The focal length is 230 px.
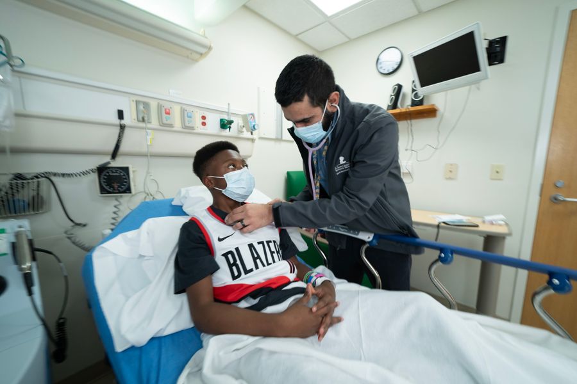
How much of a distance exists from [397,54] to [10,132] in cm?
294

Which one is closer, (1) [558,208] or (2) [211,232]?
(2) [211,232]

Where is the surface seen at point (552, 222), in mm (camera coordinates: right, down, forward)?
(2036, 234, 1745)

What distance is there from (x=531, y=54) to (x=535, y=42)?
8 cm

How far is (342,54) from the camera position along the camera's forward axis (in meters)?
2.73

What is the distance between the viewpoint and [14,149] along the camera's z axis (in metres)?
1.10

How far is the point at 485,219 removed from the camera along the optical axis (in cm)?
179

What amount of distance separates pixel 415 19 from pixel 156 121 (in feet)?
8.35

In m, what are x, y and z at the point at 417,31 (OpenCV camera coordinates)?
(1.25, -1.57, 2.21)

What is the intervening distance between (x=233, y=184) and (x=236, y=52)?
1.61 metres

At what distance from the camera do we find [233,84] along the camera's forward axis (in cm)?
206

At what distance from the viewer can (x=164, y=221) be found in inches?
44.5

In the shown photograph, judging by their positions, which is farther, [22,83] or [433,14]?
[433,14]

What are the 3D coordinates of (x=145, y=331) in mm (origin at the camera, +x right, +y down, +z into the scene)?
(-530, 518, 838)

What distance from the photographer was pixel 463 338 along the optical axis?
1.98 ft

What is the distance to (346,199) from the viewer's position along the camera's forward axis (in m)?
0.94

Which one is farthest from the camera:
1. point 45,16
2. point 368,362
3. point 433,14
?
point 433,14

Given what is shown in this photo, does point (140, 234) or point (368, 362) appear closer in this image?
point (368, 362)

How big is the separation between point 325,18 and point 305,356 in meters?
2.74

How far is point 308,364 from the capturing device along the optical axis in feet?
1.94

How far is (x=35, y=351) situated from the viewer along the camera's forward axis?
1.86 feet

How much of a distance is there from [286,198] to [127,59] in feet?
6.11

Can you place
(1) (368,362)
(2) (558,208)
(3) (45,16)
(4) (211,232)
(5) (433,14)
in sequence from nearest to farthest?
(1) (368,362) < (4) (211,232) < (3) (45,16) < (2) (558,208) < (5) (433,14)
